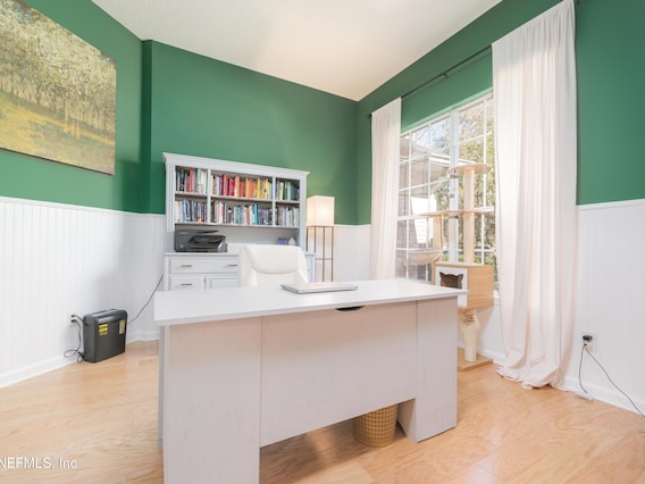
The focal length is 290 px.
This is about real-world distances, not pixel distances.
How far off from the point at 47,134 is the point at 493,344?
3922 millimetres

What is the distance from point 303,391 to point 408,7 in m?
3.09

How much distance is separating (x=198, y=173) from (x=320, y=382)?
252 centimetres

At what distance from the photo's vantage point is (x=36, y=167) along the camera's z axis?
2.07m

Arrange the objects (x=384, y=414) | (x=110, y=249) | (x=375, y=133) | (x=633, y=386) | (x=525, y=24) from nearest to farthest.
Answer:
(x=384, y=414) → (x=633, y=386) → (x=525, y=24) → (x=110, y=249) → (x=375, y=133)

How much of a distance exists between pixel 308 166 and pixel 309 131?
0.48 m

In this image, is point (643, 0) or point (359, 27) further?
point (359, 27)

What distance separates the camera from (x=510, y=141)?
2295 mm

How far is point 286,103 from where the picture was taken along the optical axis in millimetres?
3696

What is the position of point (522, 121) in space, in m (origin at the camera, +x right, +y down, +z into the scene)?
(1.50, -0.91, 2.20)

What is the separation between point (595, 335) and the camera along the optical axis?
1.90 metres

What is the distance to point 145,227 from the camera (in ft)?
9.54

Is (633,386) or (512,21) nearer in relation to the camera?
(633,386)

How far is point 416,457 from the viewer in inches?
51.5

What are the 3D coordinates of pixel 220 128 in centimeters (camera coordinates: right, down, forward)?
(-118, -130, 327)

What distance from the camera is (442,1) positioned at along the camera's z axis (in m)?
2.48

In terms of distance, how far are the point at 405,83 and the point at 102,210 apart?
3.48 metres

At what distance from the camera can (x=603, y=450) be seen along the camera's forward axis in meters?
1.38

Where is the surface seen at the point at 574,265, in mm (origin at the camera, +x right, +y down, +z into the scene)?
(1684, 157, 1986)

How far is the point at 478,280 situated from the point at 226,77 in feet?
11.1

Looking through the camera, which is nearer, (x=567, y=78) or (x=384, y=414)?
(x=384, y=414)

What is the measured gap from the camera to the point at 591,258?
76.1 inches

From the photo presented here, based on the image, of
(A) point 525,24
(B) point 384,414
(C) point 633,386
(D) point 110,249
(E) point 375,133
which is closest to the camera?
(B) point 384,414
